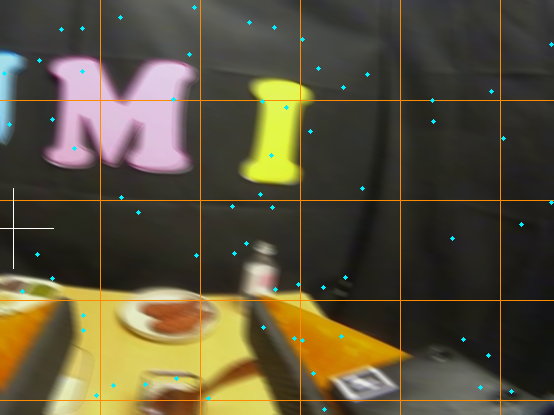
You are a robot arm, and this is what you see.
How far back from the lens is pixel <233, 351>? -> Maybe 0.629 m.
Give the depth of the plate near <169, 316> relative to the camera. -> Looks like 0.697 m.
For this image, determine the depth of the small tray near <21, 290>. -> Maybe 0.626 m.
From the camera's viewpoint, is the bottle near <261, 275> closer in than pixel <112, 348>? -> no
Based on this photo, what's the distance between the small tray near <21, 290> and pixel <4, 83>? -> Roughly 0.581 m.
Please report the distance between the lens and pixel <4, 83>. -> I'd estimate 0.599 m.
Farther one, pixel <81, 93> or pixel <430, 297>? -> I'd go with pixel <430, 297>.
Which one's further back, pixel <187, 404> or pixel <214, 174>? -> Pixel <214, 174> is the more distant one.
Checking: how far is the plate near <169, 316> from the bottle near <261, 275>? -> It comes to 0.216 m.
